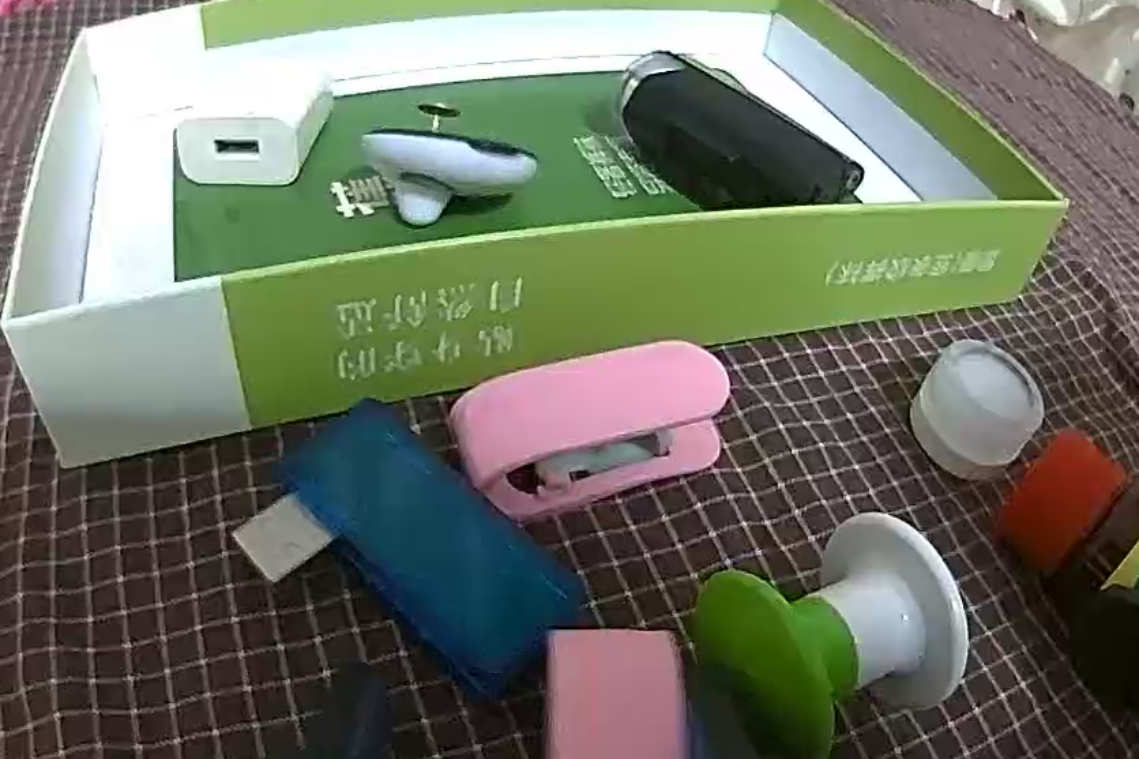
(1) If a flashlight at the white charger were aimed straight at the pink stapler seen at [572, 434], which way across the photo would its beam point, right or left?
(1) left
(2) right
Solution: (2)
(2) Rotating the picture 90 degrees counterclockwise, which would sit farther right, the white charger or the pink stapler?
(1) the white charger
(2) the pink stapler
Solution: (2)
(3) Scanning the photo from left to right, which object comes up first: the pink stapler or the white charger?
(1) the pink stapler
(2) the white charger
Solution: (2)
